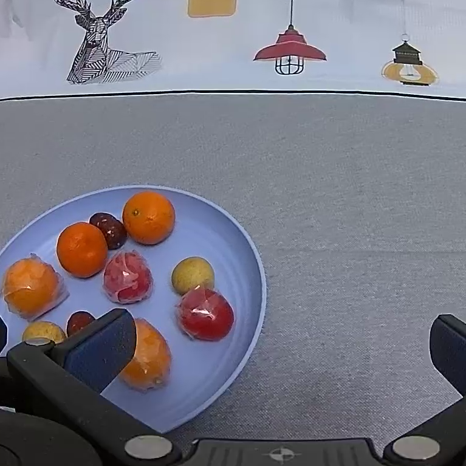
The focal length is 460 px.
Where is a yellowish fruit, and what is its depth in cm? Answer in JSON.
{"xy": [194, 272], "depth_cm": 28.1}
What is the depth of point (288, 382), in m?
0.25
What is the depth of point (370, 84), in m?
0.47
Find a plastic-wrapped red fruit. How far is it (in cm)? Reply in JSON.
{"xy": [204, 313], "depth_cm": 25.7}
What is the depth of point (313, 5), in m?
0.51
